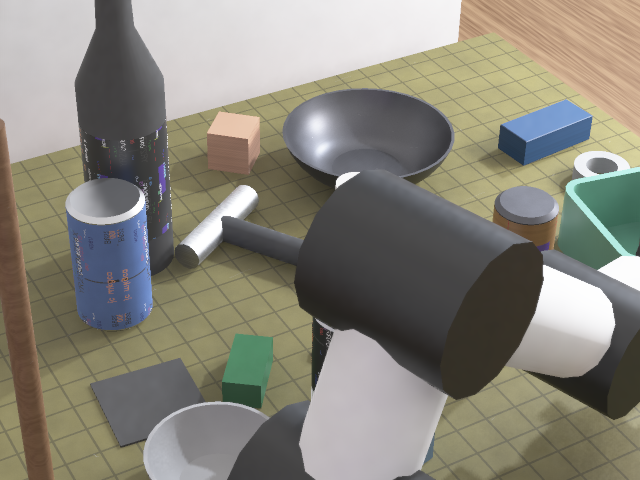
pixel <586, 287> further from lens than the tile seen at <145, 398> No.
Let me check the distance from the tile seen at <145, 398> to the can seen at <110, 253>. About 4.9 in.
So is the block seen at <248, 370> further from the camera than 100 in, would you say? No.
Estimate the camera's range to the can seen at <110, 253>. About 45.3 in.
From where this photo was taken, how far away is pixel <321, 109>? About 56.8 in.
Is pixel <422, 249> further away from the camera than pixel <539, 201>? No.
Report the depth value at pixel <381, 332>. About 28.6 in.
